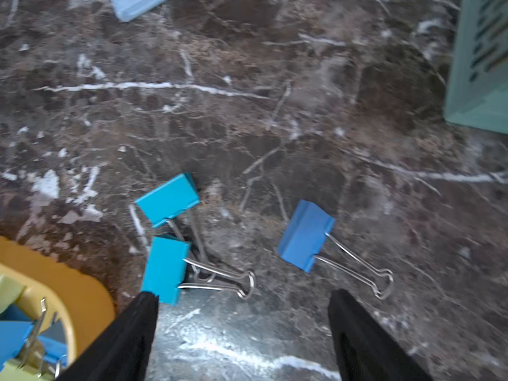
how far forward along the gripper's axis is the blue clip at (175, 197) relative to the finger tips
Measure in mm. Number only.
125
Robot self-check: advance 80 mm in gripper direction; still short of the shallow yellow plastic storage box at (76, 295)?
Nope.
how much do we shift the wrist sideways to center the fingers on the blue clip at (175, 197)
Measure in mm. Number only. Positive means right.
-61
Relative to where the hand is now, is the shallow yellow plastic storage box left or right?
left
